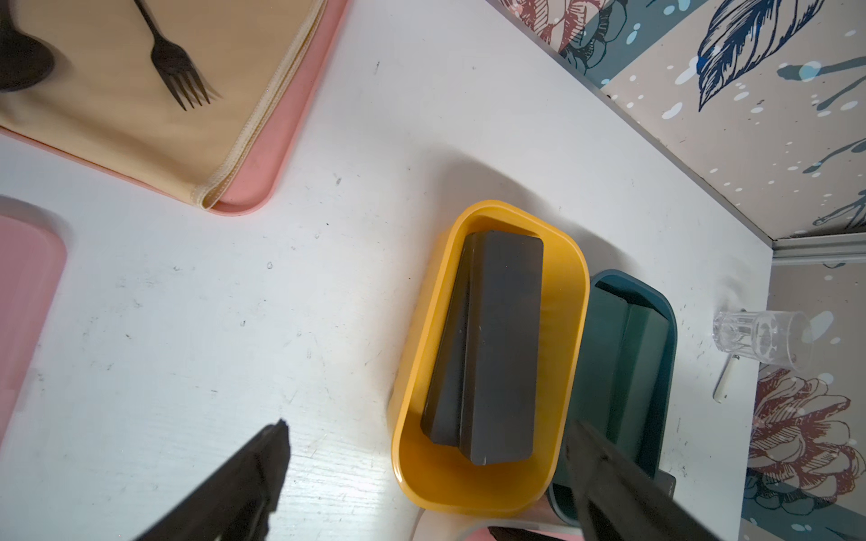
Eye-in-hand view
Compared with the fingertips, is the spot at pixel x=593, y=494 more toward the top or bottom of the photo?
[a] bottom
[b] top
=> a
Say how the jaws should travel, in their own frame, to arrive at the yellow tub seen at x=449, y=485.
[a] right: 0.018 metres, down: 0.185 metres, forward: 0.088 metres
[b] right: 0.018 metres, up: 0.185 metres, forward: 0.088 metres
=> a
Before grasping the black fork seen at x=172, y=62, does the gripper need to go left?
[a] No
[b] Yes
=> b
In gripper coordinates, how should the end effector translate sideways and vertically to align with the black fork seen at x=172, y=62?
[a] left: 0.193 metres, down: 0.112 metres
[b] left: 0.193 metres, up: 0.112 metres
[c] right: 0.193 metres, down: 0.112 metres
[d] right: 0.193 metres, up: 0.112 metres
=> b
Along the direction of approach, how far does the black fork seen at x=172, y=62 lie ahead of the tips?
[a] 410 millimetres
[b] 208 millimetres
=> b
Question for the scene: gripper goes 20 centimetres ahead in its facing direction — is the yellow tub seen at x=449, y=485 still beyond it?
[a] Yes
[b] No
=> b
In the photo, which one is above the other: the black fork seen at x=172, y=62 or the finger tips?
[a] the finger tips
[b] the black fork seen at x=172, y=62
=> b
